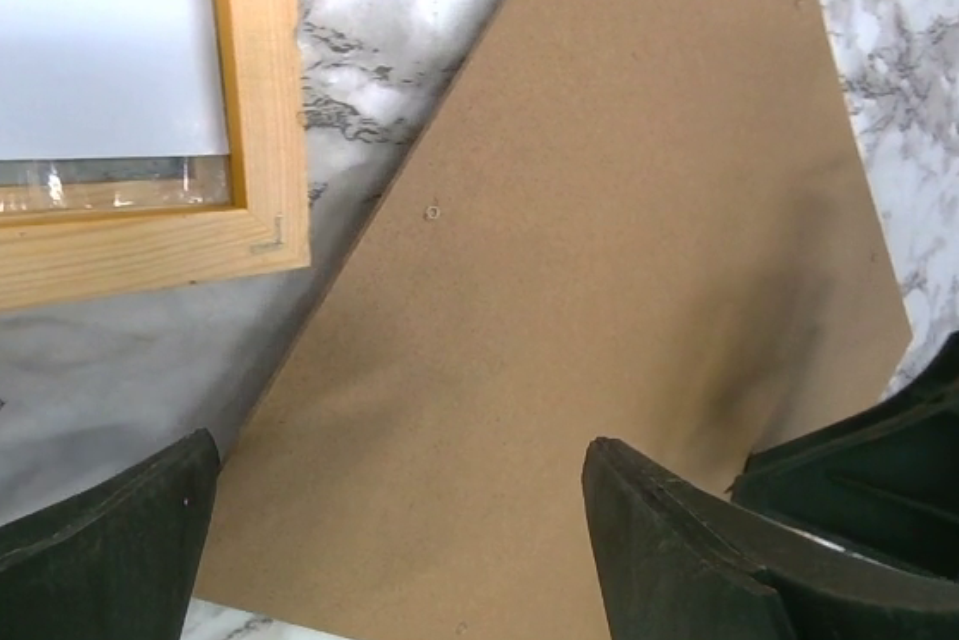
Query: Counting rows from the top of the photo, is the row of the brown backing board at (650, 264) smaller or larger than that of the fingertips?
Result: smaller
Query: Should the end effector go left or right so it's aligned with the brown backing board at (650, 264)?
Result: right
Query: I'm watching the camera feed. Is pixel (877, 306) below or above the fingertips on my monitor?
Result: above
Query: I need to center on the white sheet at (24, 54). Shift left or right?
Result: left
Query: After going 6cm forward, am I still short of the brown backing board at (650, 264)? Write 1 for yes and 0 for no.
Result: 1
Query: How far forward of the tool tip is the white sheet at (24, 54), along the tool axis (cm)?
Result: 4.3
